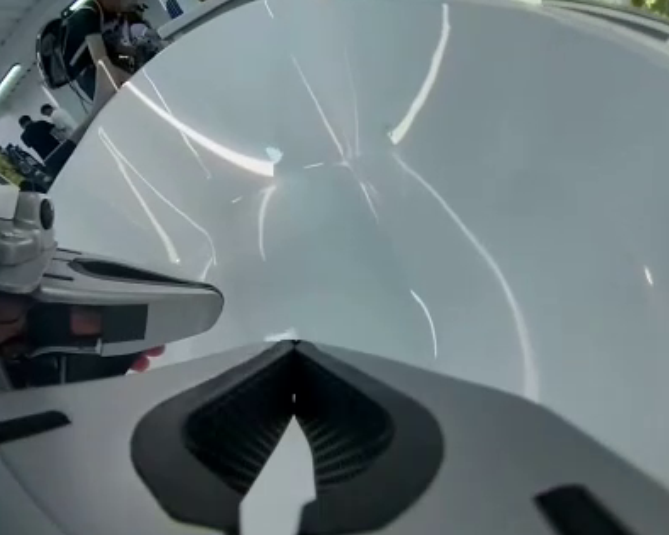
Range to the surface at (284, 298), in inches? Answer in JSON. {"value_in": 20.9}
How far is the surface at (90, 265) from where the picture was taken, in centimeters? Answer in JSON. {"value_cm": 11.0}
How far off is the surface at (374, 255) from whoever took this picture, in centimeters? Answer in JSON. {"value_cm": 49.8}
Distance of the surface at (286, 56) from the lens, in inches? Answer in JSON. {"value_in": 20.9}
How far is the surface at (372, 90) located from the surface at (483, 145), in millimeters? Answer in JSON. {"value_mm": 232}
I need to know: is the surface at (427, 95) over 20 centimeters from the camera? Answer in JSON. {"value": true}
